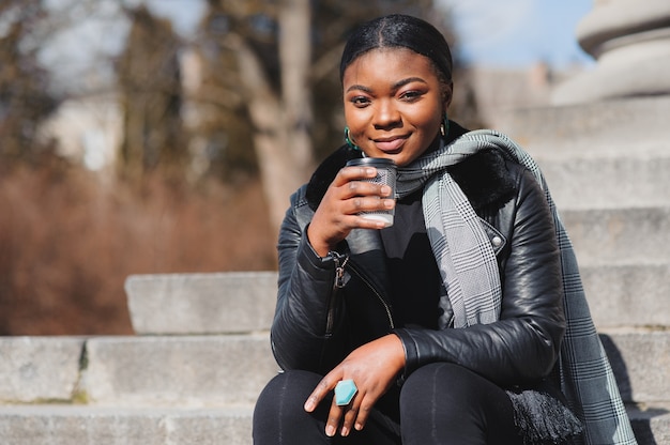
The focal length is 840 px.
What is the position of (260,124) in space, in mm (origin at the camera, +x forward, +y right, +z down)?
(12648, -1123, -1479)

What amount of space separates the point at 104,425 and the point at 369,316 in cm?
129

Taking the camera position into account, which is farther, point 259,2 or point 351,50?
point 259,2

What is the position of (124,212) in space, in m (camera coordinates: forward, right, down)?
(8.62, -2.17, -0.10)

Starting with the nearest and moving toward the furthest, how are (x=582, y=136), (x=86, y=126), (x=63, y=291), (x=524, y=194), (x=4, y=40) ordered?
(x=524, y=194) < (x=582, y=136) < (x=63, y=291) < (x=4, y=40) < (x=86, y=126)

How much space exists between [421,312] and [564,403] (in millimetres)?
403

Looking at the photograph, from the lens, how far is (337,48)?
41.4ft

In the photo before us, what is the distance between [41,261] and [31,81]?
542cm

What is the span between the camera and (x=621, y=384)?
2.83 metres

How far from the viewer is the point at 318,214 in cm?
195

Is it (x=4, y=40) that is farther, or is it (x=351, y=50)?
(x=4, y=40)

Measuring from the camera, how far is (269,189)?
1240 centimetres

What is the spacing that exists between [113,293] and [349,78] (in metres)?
5.27

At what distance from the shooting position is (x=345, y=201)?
6.06 feet

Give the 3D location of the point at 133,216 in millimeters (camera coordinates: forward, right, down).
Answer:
(8586, -2068, -60)

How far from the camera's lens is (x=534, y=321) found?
6.30 ft

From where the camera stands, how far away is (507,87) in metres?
36.6

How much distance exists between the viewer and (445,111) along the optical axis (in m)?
2.21

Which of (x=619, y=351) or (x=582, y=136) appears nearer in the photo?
(x=619, y=351)

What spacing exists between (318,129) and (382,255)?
1448cm

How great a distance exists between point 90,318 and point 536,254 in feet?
17.5

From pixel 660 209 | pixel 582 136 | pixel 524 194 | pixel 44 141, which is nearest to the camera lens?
pixel 524 194

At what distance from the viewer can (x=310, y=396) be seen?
6.23 feet
